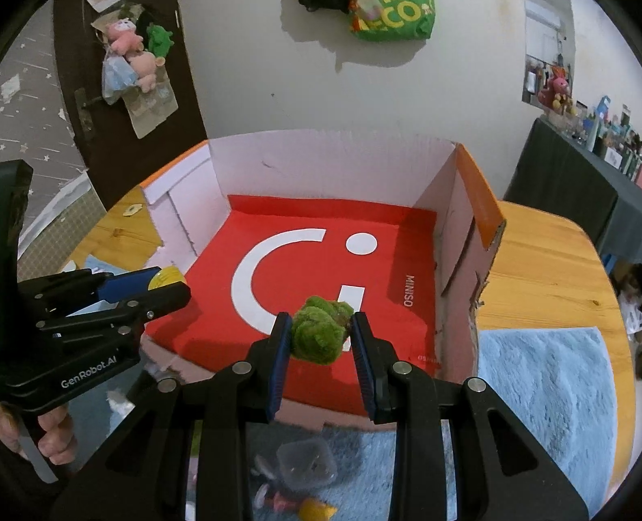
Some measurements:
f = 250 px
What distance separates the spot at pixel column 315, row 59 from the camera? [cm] 87.4 cm
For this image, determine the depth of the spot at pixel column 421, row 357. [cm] 16.1 cm
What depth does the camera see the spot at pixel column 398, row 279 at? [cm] 21.9 cm
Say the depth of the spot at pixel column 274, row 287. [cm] 22.9 cm
